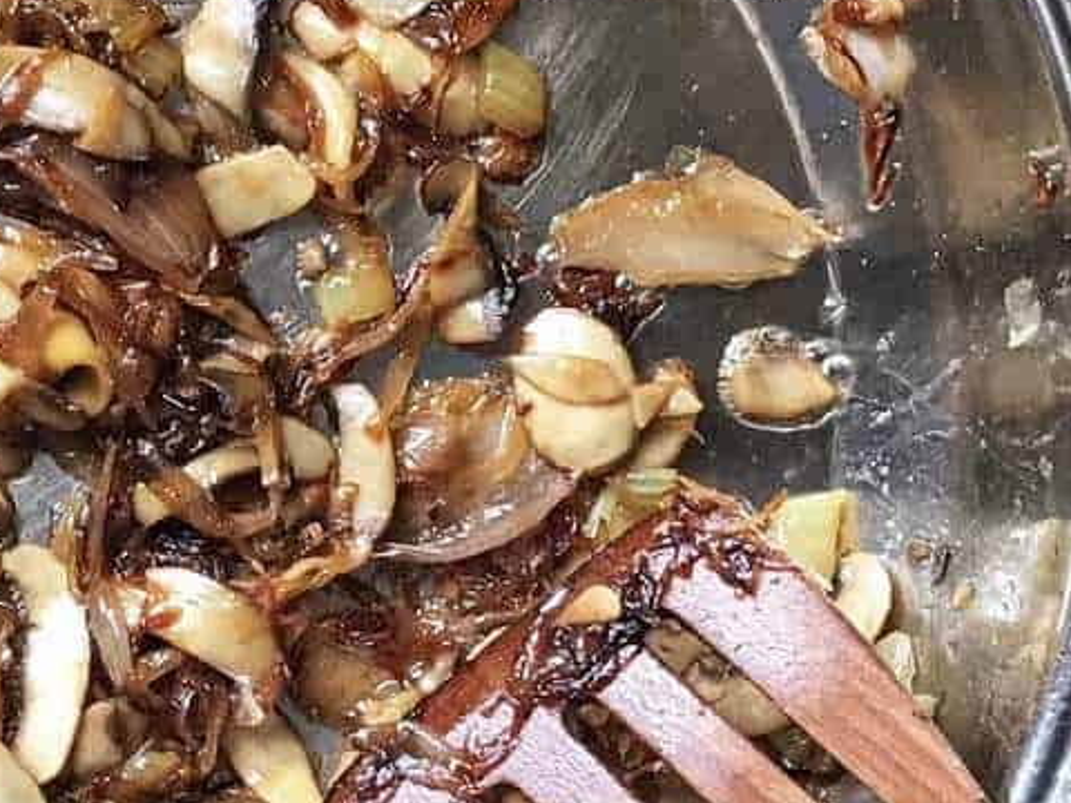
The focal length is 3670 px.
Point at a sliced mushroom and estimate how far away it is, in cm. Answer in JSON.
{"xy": [690, 228], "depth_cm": 51.1}
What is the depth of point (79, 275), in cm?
50.1
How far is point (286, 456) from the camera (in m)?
0.504
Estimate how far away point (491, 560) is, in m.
0.509
